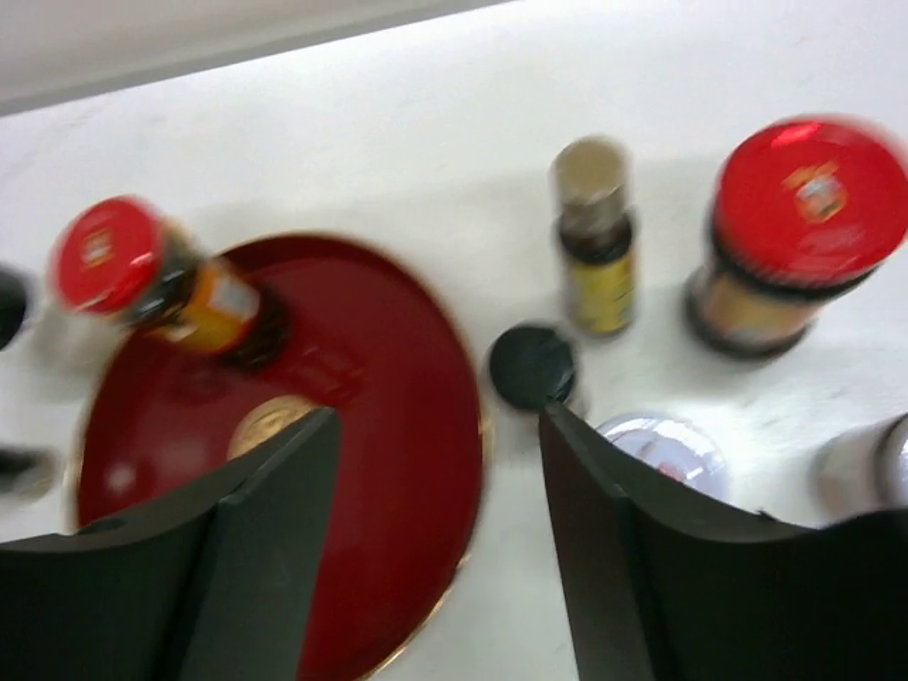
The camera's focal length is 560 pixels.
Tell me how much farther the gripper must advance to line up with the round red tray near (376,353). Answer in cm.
Around 15.6 cm to go.

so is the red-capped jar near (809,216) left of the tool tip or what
no

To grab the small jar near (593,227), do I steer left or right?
It's right for the small jar near (593,227).

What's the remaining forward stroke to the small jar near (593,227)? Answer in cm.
9.8 cm more.

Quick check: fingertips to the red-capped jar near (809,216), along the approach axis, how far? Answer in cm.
8.1 cm ahead.

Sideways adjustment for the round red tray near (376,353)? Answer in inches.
About 1.9 in left, I think.

